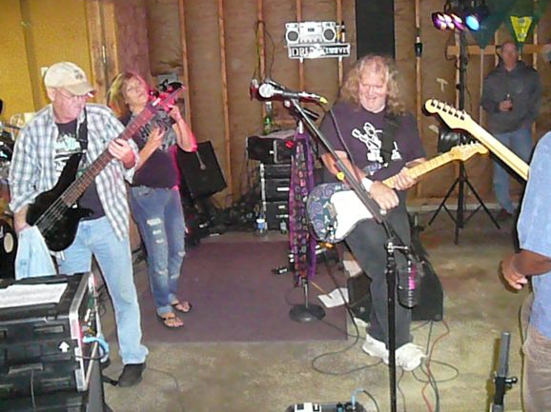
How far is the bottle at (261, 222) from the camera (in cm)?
610.3
